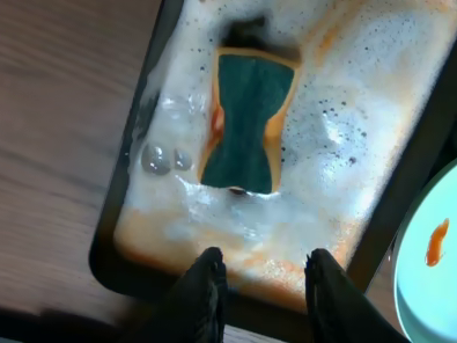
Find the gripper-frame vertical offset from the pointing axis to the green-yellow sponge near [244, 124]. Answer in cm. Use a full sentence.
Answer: In the gripper's own frame, the vertical correction needed to align with the green-yellow sponge near [244, 124] is 2.6cm down.
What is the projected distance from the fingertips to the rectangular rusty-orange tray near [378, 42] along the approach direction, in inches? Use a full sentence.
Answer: Ignoring sideways offset, the rectangular rusty-orange tray near [378, 42] is ahead of the fingertips along the tool axis by 7.1in.
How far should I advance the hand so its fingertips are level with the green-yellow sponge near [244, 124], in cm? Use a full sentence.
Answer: Only counting the approach direction, the green-yellow sponge near [244, 124] is forward of the fingertip plane by 14.5cm.
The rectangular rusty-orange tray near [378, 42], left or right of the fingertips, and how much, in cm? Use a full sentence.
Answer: The side offset from the fingertips to the rectangular rusty-orange tray near [378, 42] works out to 7.6cm to the right.
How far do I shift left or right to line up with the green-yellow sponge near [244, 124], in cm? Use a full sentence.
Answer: The lateral shift required before the jaws line up with the green-yellow sponge near [244, 124] is 1.2cm to the left.
